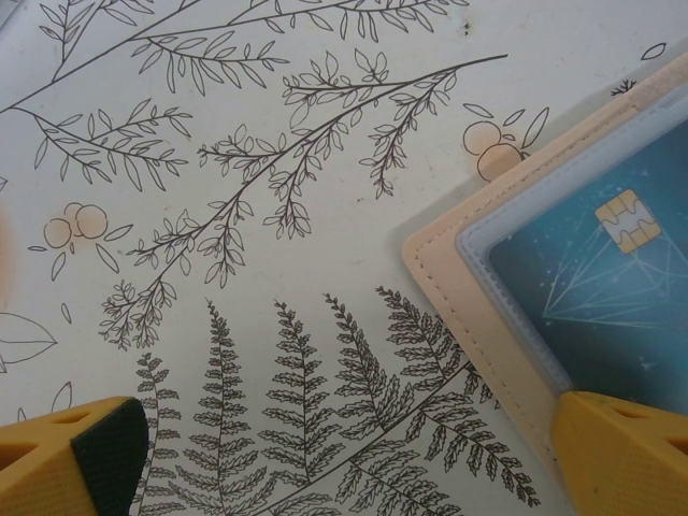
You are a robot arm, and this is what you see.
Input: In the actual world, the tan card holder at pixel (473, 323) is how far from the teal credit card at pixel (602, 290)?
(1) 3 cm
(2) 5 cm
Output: (1)
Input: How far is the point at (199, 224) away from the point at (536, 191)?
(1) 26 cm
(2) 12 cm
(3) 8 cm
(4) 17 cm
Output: (3)
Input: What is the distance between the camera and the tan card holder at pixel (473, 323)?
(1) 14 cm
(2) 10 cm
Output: (2)
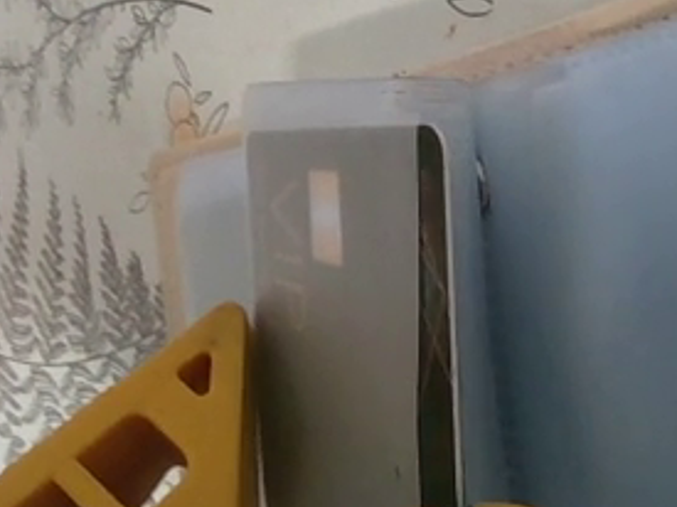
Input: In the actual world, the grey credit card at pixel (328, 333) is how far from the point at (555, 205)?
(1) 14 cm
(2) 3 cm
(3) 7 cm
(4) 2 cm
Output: (2)
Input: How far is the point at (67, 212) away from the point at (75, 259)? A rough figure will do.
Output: 1 cm
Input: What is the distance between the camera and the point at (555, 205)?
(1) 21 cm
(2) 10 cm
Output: (2)
